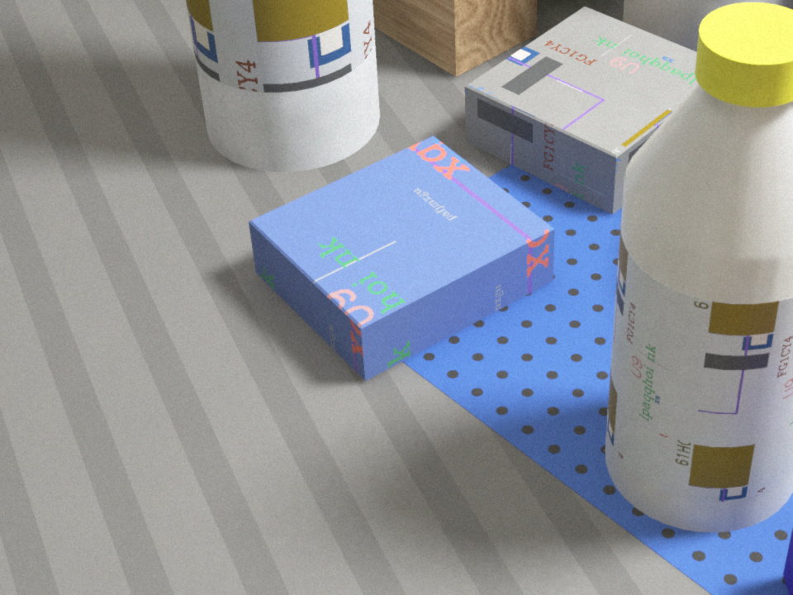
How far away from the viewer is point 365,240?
1.778 feet

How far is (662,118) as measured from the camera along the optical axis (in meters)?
0.58

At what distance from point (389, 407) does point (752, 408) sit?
0.447 feet

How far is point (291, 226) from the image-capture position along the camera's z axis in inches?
21.65

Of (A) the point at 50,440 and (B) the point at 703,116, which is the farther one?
(A) the point at 50,440

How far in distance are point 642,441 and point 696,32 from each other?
25.2 centimetres

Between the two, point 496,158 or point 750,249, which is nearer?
point 750,249

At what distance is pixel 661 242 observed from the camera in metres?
0.40

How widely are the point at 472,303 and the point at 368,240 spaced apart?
4.5cm

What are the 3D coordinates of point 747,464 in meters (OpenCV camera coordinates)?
(0.106, 0.051, 0.448)

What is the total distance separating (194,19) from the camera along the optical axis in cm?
59.3

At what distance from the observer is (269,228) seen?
0.55m

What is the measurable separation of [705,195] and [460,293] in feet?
0.50

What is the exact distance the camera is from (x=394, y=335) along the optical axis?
0.52m

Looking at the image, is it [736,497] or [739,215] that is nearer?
[739,215]

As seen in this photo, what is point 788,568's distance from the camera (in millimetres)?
447

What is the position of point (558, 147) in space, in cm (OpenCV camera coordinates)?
(6.5, -6.0, 58.9)
